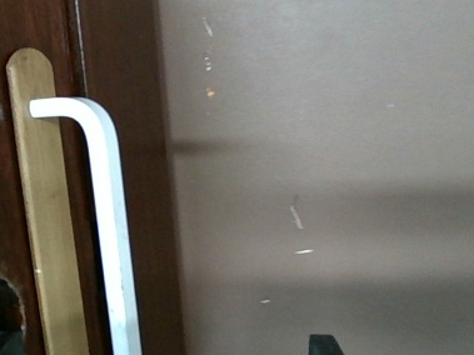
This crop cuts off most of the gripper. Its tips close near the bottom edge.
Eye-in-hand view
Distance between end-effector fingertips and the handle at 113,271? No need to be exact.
0.04 metres
